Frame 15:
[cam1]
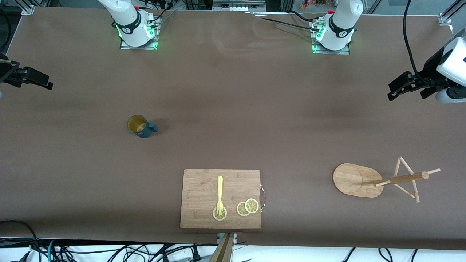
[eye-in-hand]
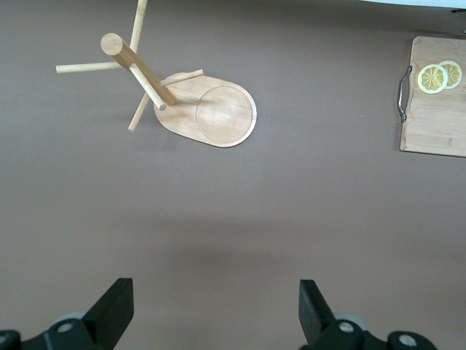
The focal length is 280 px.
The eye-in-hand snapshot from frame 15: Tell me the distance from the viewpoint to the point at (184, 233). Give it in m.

~0.619 m.

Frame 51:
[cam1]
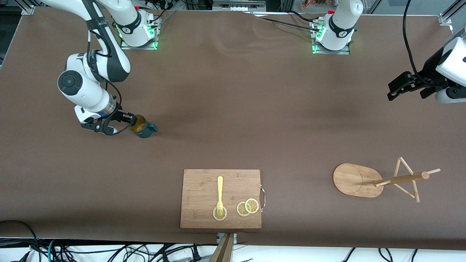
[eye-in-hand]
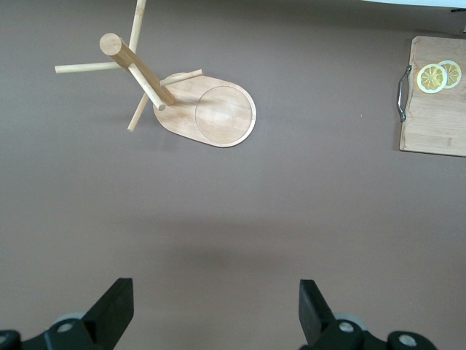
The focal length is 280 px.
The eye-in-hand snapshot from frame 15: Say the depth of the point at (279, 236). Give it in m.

~0.618 m.

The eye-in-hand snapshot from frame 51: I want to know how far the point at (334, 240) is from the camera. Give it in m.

~0.618 m.

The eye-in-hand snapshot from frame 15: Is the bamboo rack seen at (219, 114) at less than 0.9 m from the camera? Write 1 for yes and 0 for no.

1

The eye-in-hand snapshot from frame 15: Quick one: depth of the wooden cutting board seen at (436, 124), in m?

~0.583 m.

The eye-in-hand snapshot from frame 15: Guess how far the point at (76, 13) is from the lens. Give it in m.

~0.589 m.

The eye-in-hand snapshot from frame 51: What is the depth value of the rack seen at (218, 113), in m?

~0.592 m.

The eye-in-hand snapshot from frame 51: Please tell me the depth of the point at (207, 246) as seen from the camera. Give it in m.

~0.621 m.

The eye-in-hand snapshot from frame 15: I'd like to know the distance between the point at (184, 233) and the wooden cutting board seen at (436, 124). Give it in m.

~0.581 m.

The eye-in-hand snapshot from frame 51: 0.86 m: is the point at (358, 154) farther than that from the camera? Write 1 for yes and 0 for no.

0

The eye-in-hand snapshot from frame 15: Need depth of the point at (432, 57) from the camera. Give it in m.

~0.576 m.

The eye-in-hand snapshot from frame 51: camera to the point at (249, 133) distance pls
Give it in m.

~0.595 m.

